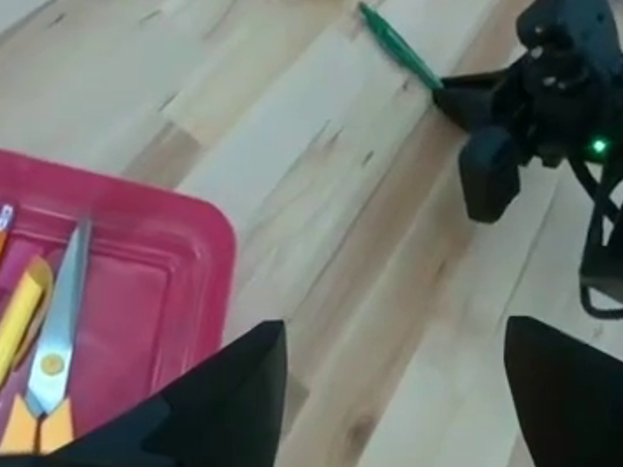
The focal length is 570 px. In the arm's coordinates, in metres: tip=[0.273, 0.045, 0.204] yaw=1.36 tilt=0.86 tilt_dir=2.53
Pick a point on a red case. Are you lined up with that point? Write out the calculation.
Red case: pixel (150, 257)
Going straight down, the gripper lands at: (189, 442)
Error right in the picture: about -0.032 m
Error up in the picture: about 0.094 m
Picture right, in the arm's axes = (cos(yaw), sin(yaw)) = (cos(1.36), sin(1.36)) = (0.209, 0.978)
Picture up, in the arm's axes = (-sin(yaw), cos(yaw)) = (-0.978, 0.209)
Move = error right * picture right + error up * picture up = -0.032 * (0.209, 0.978) + 0.094 * (-0.978, 0.209) = (-0.099, -0.012) m
Target = tip + move = (0.273, 0.045) + (-0.099, -0.012) = (0.174, 0.033) m
Distance to move = sqrt((-0.099)^2 + (-0.012)^2) = 0.100 m
Lined up (within 0.02 m)? 0.100 >= 0.02, so no
